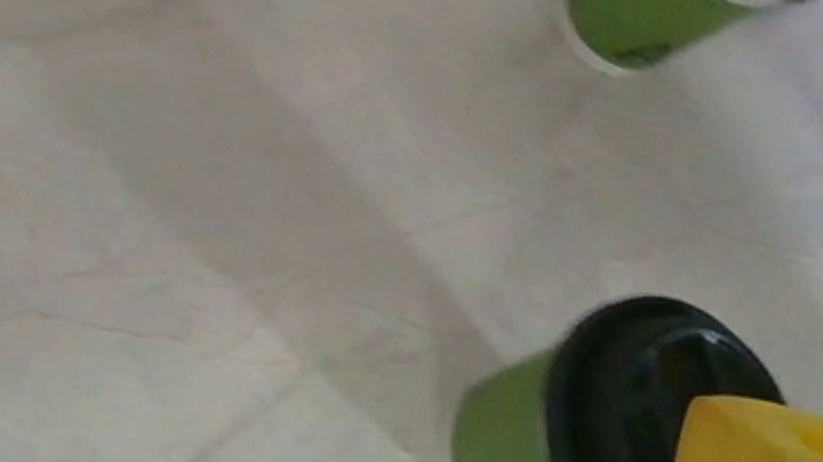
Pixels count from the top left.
1. If I widen the canvas only on the side opposite where the black lid lies relative to the gripper, do I extend the left or right edge?
A: left
B: right
A: left
2. If the photo were a map with north at the top, would the black lid be north of the green cup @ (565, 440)?
A: yes
B: no
A: yes
3. Should a person facing the camera turn left to look at the black lid?
A: yes
B: no
A: yes
